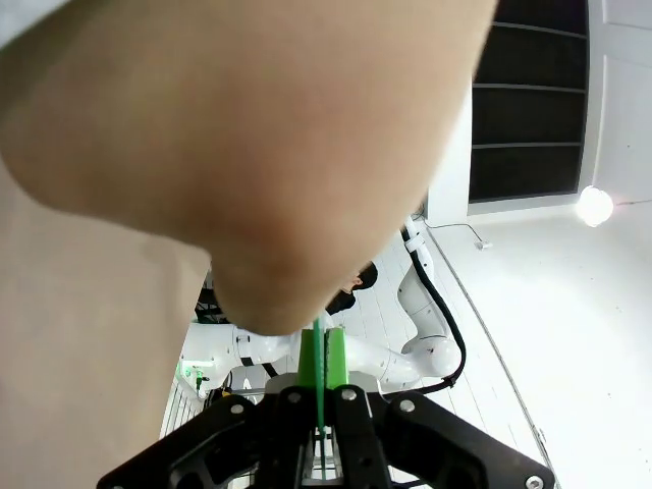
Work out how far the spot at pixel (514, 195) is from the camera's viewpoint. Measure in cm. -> ~515 cm.
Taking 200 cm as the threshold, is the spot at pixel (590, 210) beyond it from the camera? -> Yes.
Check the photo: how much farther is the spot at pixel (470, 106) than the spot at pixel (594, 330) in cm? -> ~125 cm.
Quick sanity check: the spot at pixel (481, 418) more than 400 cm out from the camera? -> No.
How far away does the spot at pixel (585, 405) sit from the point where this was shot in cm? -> ~240 cm.
